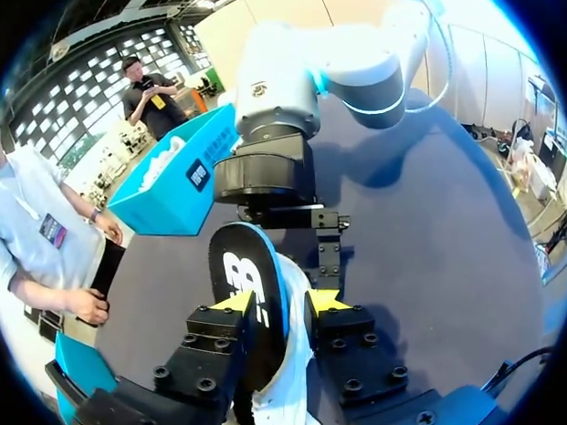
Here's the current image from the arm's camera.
- Quick one: depth of the spot at pixel (204, 313)?
a. 50 mm
b. 79 mm
- b. 79 mm
- Quick sanity check: the spot at pixel (180, 87) more than 1000 mm out from the camera?
a. Yes
b. No
- a. Yes
- Assess if the spot at pixel (172, 156) is at a larger distance from the camera than the spot at pixel (207, 90).
a. Yes
b. No
- b. No
- Judging by depth only, is the spot at pixel (396, 302) nearer to the viewer than the spot at pixel (329, 163)?
a. Yes
b. No
- a. Yes
